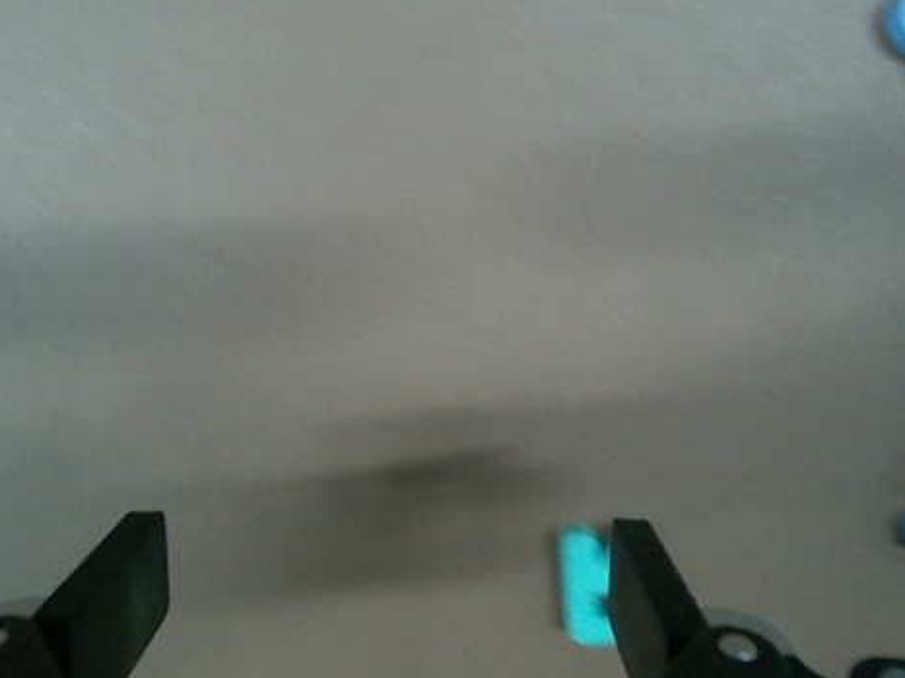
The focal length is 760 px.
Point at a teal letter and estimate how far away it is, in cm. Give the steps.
Location: (583, 581)
Edges: (582, 523), (585, 645)
Span in the image = √((585 − 582)² + (645 − 523)²) = 122 px
True span ≈ 3.4 cm
Depth = focal length × true span / span in the image = 760 × 3.4 / 122 = 21.2 cm
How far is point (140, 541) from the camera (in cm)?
13.7
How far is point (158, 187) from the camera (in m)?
0.20
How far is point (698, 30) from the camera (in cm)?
18.8
